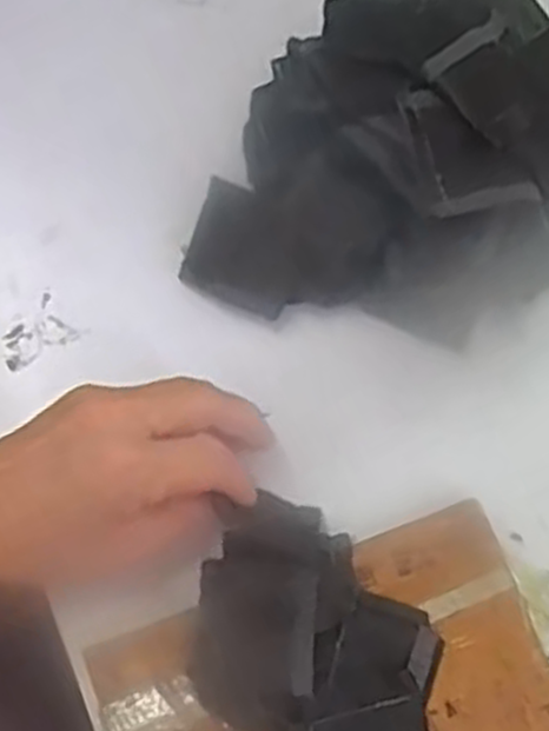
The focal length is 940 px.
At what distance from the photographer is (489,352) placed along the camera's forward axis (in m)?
0.428

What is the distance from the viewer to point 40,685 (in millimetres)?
586

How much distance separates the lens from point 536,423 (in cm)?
41.8

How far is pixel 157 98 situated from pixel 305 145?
86 millimetres

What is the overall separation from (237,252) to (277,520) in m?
0.124

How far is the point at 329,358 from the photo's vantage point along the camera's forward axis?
0.425 m

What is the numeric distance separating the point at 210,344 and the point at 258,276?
3.7 centimetres

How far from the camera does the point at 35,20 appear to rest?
0.490 metres

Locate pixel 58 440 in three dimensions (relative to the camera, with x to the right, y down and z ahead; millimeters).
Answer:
(-78, 28, 339)

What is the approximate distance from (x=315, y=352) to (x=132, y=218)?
109 mm

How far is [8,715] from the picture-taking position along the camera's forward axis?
1.892ft

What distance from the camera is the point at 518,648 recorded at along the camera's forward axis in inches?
14.56

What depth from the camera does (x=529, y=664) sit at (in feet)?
1.207

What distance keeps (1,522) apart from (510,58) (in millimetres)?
296

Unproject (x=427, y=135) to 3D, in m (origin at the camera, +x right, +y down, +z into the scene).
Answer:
(0.065, -0.094, 0.416)

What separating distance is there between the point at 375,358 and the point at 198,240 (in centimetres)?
9.6

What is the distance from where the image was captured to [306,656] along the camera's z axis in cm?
35.1

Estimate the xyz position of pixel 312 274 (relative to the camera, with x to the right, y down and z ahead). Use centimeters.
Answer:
(1.7, -3.8, 42.4)
